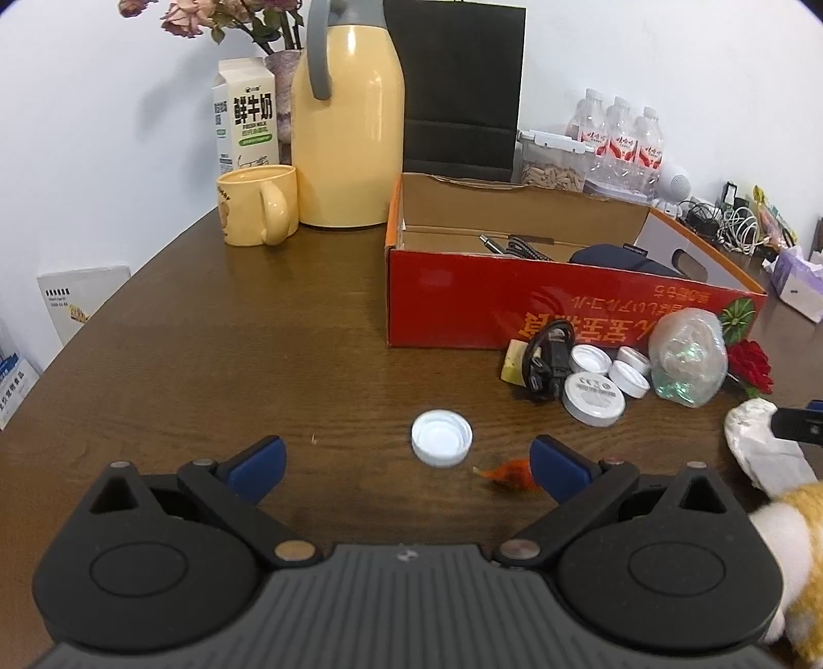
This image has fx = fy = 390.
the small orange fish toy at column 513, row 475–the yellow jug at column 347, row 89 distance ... 0.396 m
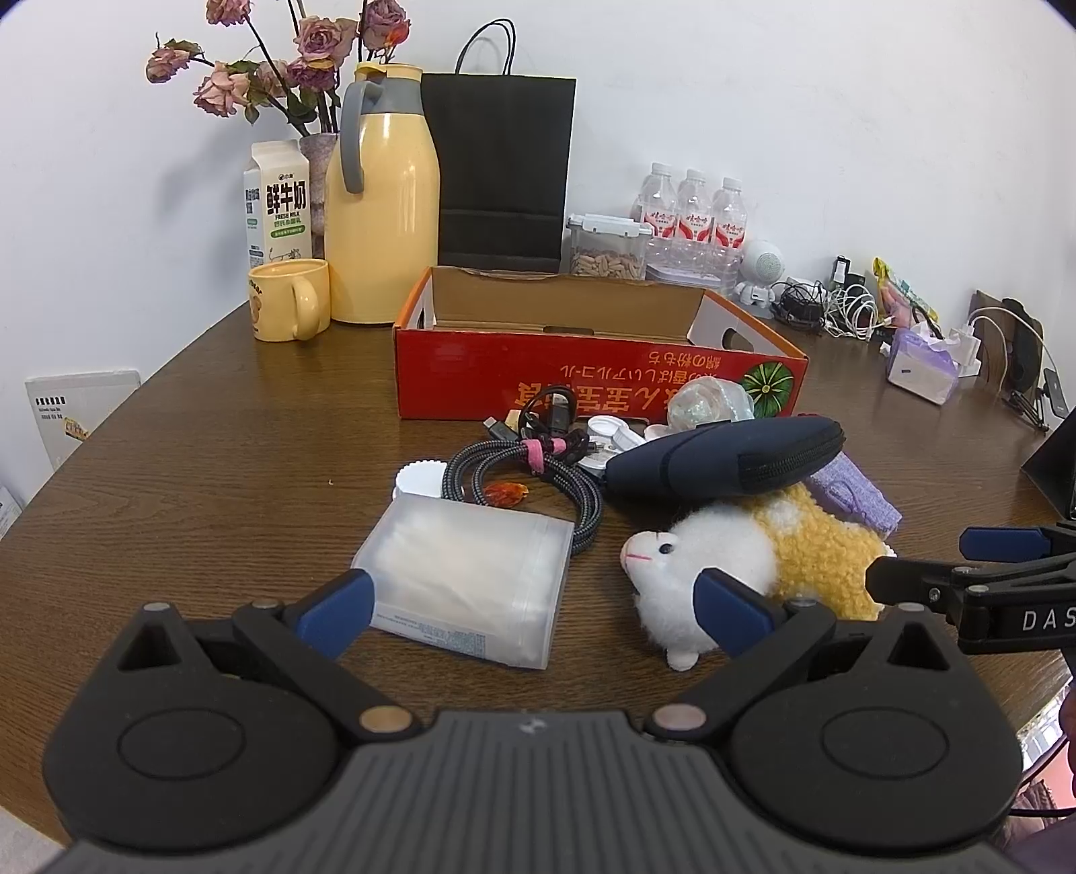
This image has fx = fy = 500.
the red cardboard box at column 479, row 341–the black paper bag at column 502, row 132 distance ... 0.429 m
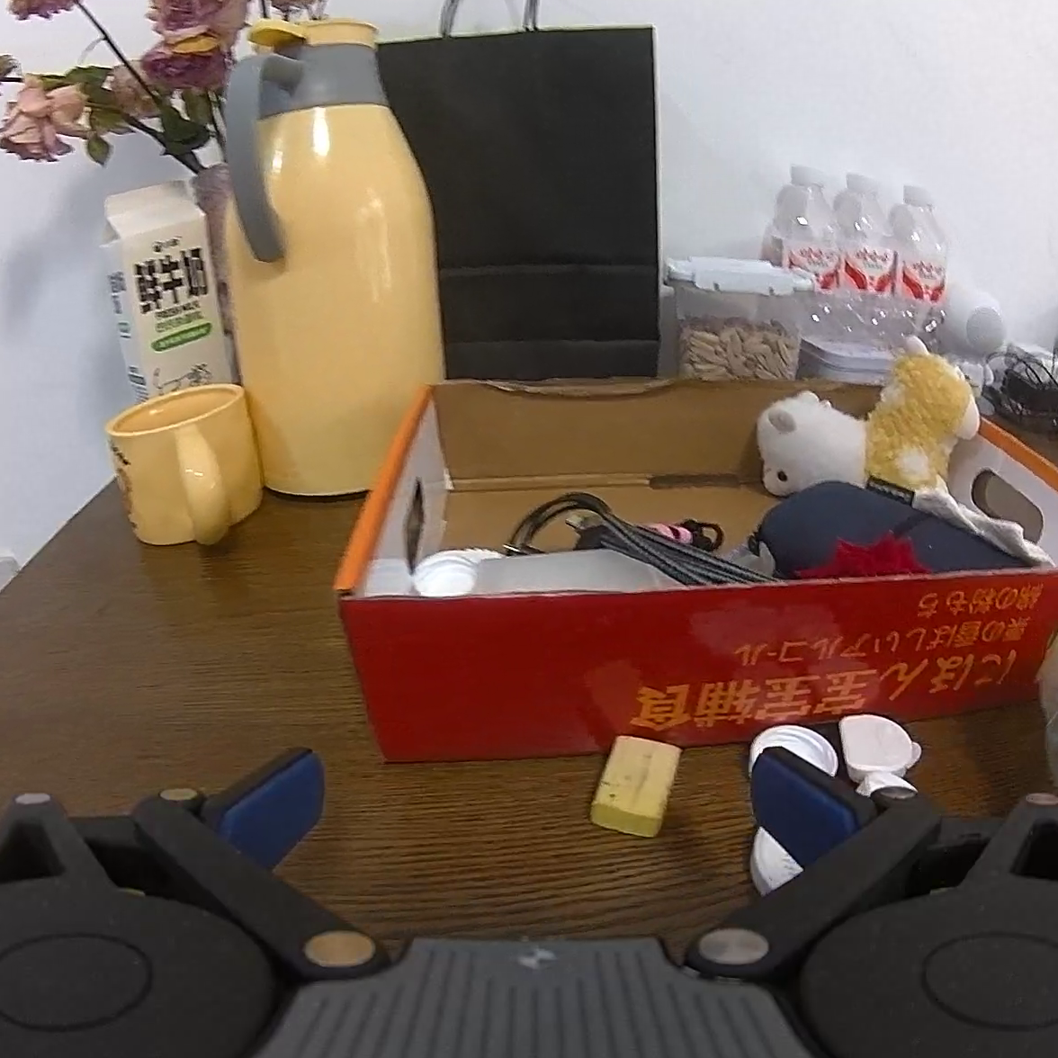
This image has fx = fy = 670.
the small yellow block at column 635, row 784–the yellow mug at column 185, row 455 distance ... 0.290 m
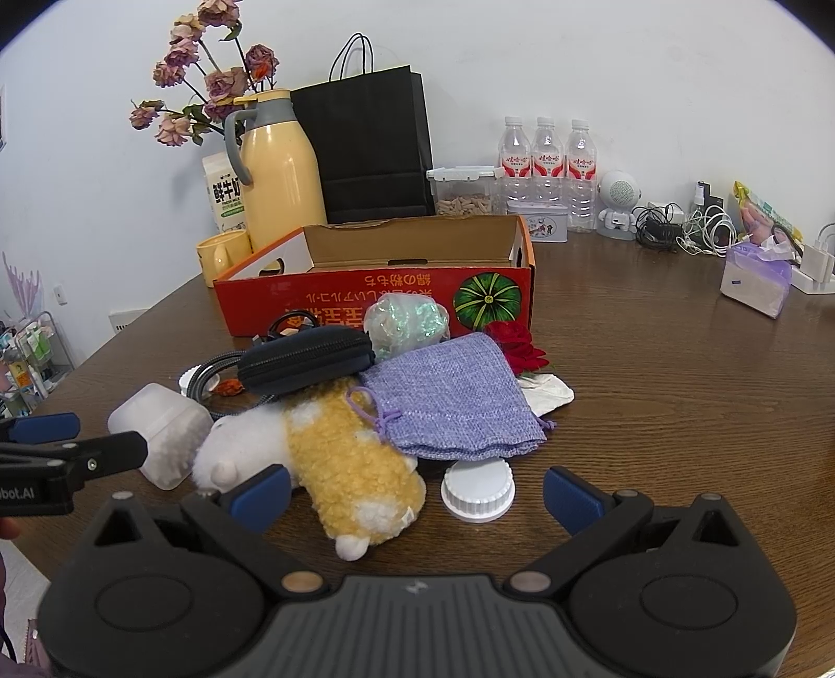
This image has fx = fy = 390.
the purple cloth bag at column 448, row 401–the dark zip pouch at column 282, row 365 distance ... 0.090 m
